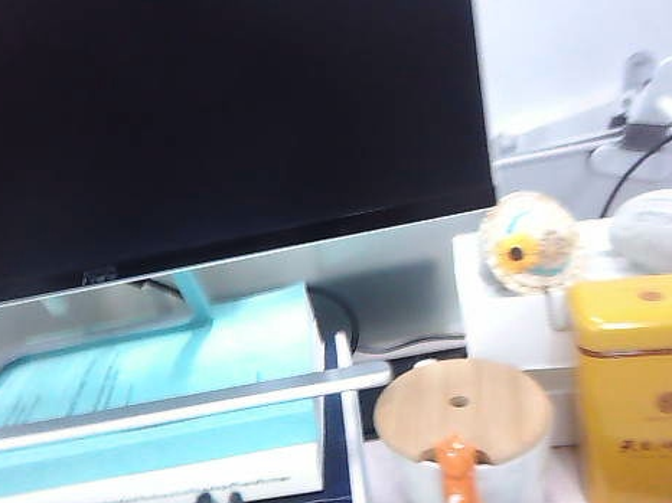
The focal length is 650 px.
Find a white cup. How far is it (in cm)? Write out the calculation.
Position in the image: (463, 472)
Opposite edges: (395, 454), (545, 454)
Size in the image = 545 - 395 = 150 px
Real size: about 8.3 cm
Depth = focal length * real size / size in the image = 650 * 8.3 / 150 = 36.0 cm
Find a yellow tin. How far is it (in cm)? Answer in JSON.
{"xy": [658, 388], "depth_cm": 36.0}
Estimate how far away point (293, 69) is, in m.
0.39
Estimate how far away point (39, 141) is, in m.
0.40
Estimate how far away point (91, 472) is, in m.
0.41
